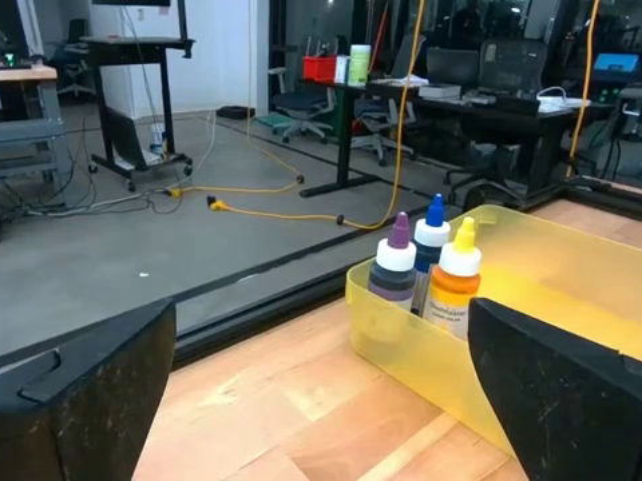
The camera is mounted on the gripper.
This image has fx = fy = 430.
> how far do the fingers have to go forward to get to the orange bottle at (455, 285)
In cm, please. Digits only.
17.8
> Between the blue bottle at (431, 239) and the white cap at (395, 259), which sits closer to the tool tip?
white cap
> Identify whether the orange bottle at (455, 285) is left or right of the gripper in the image.
right
